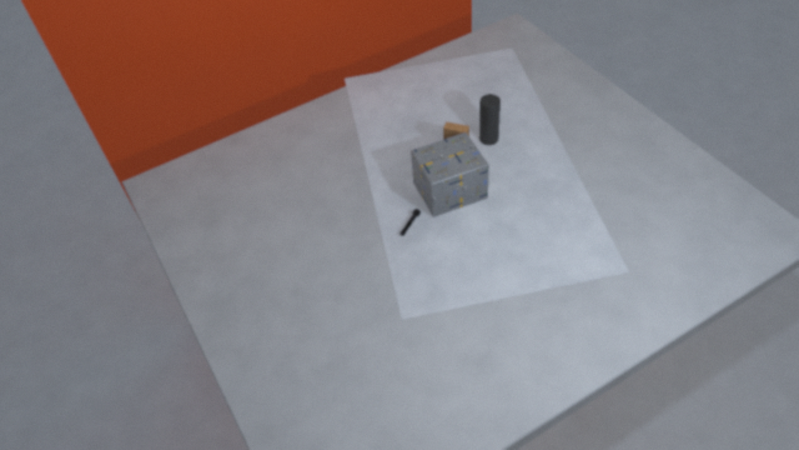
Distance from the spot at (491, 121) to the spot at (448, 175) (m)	0.16
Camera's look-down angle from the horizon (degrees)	49
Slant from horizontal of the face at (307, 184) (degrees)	0
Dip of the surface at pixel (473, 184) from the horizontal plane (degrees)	90
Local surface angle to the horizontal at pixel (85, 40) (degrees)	90
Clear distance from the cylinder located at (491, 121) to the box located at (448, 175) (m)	0.06
